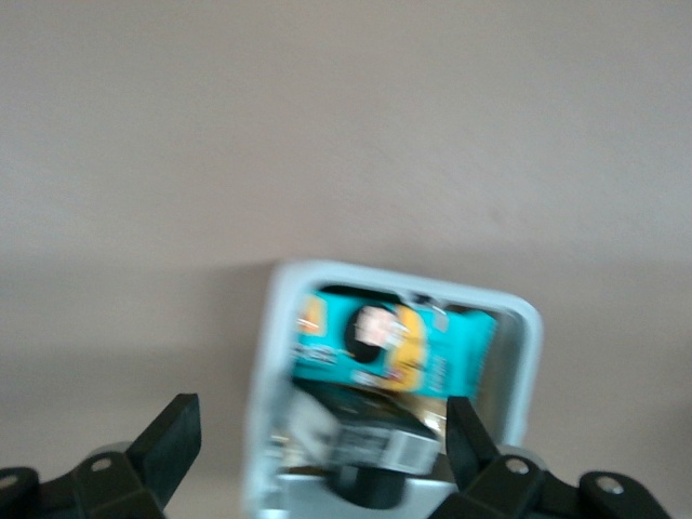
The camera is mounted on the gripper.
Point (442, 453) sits 9.9 inches from the camera.
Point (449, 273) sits 13.7 inches from the camera.
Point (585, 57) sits 14.3 inches from the camera.
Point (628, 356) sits 15.8 inches from the camera.
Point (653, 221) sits 15.6 inches from the camera.
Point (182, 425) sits 5.4 inches from the camera.
